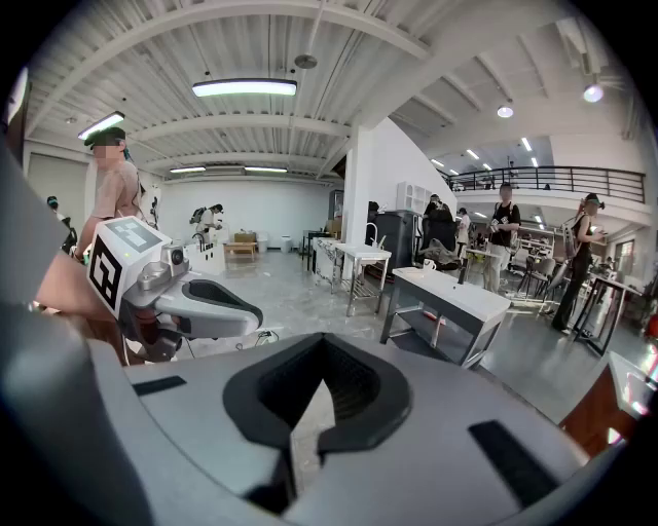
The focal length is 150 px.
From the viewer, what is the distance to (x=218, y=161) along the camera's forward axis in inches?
147.20

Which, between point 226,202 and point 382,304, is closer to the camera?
point 382,304

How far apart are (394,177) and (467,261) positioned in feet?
10.347

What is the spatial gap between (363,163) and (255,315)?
255.6 cm

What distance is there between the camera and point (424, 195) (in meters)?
3.391

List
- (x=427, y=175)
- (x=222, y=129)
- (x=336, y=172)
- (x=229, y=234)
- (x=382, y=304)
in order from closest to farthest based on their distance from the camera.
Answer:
(x=382, y=304) < (x=222, y=129) < (x=427, y=175) < (x=336, y=172) < (x=229, y=234)

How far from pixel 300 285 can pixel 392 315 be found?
1.805 meters

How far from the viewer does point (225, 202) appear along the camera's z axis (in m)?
4.766

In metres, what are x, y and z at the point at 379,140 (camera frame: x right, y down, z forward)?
(1.235, -2.688, 2.923)

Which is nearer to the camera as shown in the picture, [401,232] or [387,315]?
[387,315]

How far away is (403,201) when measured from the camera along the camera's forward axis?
326.7 cm

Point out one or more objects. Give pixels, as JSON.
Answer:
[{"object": "table", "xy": [452, 294]}]

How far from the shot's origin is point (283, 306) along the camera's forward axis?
6.440 ft

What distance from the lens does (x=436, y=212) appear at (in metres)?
2.019

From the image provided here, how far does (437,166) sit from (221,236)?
926.2 cm

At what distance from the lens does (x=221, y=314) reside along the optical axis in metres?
0.130

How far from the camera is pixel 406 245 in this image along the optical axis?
2.093 metres

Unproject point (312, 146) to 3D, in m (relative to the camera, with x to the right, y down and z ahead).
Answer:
(-0.317, -2.690, 3.247)
